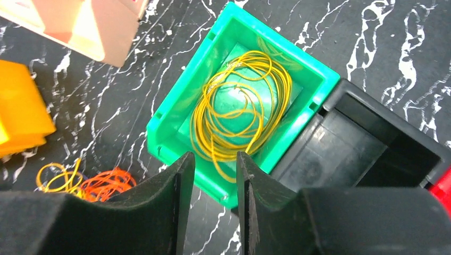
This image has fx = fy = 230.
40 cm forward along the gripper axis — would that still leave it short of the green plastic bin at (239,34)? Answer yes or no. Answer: No.
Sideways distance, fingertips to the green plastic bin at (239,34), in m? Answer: Right 0.024 m.
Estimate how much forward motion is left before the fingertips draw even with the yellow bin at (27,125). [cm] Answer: ~10.5 cm.
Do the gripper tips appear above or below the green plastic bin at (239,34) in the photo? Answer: Below.
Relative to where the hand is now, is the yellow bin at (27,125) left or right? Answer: Left.
